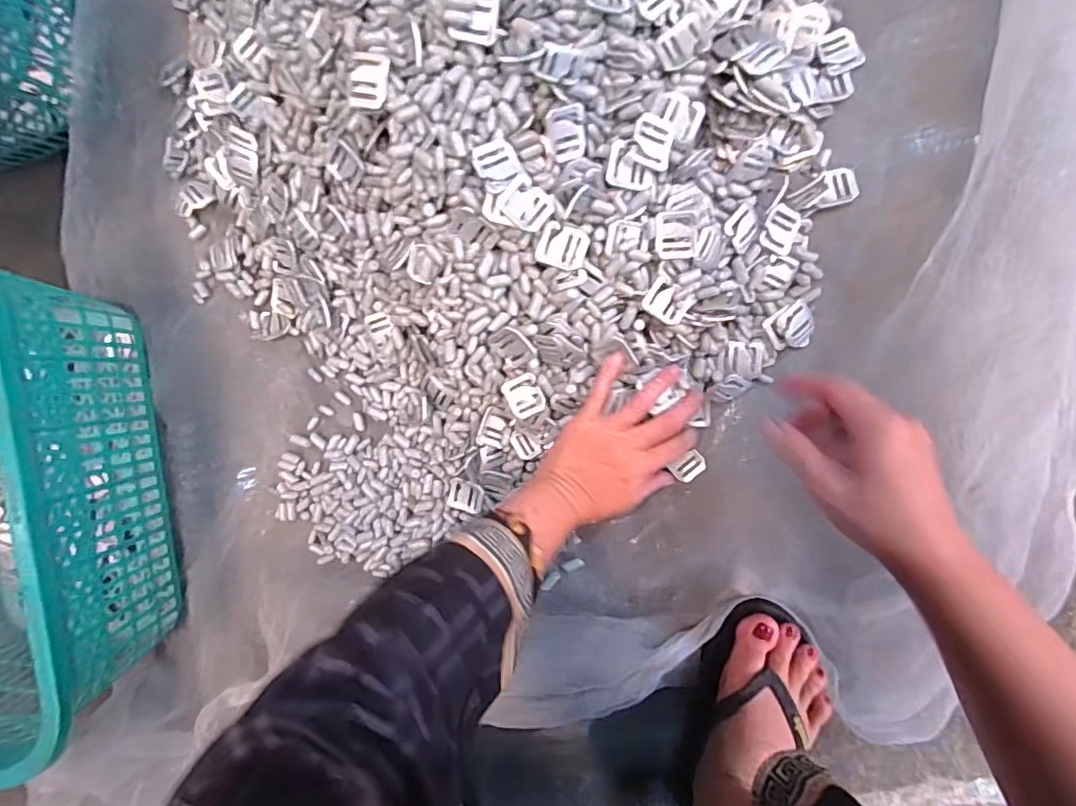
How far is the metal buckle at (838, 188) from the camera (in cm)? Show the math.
Edges: (820, 195), (859, 195)
Physical span ≈ 3.2 cm
Span in the image = 859 - 820 = 39 px
Focal length ≈ 500 px
Depth = focal length · physical span / span in the image = 500 · 3.2 / 39 = 41.0 cm
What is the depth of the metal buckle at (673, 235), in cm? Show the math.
Edges: (675, 211), (675, 259)
Physical span ≈ 3.7 cm
Span in the image = 259 - 211 = 48 px
Depth = focal length · physical span / span in the image = 500 · 3.7 / 48 = 38.5 cm
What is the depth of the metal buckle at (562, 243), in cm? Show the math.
Edges: (538, 239), (586, 255)
Physical span ≈ 3.7 cm
Span in the image = √((586 - 538)² + (255 - 239)²) = 51 px
Depth = focal length · physical span / span in the image = 500 · 3.7 / 51 = 36.3 cm
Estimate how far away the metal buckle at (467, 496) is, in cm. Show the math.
Edges: (448, 491), (483, 502)
Physical span ≈ 3.5 cm
Span in the image = √((483 - 448)² + (502 - 491)²) = 37 px
Depth = focal length · physical span / span in the image = 500 · 3.5 / 37 = 47.3 cm
